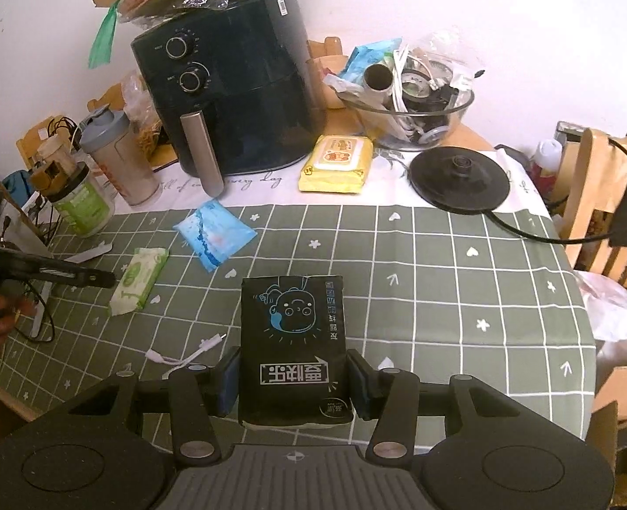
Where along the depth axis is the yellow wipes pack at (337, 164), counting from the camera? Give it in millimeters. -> Looks like 445 millimetres.
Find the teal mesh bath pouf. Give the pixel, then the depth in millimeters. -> This photo doesn't show any teal mesh bath pouf.
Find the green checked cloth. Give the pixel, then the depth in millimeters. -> (431, 288), 335 millimetres
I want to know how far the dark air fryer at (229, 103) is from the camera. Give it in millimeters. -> Its depth is about 418 millimetres.
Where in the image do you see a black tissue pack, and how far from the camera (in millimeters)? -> (294, 345), 130 millimetres
